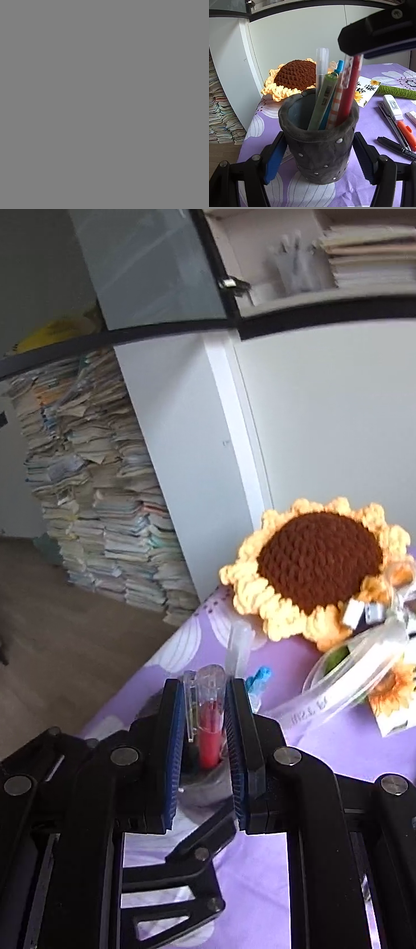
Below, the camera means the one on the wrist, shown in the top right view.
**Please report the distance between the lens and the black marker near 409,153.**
12.1 centimetres from the camera.

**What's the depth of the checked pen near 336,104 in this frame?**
The depth is 9.0 centimetres.

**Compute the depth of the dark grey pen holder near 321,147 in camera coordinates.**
The depth is 8.1 centimetres.

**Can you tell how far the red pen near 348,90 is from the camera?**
8.2 centimetres, roughly.

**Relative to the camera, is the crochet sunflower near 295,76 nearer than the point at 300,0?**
yes

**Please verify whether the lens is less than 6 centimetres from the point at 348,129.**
no

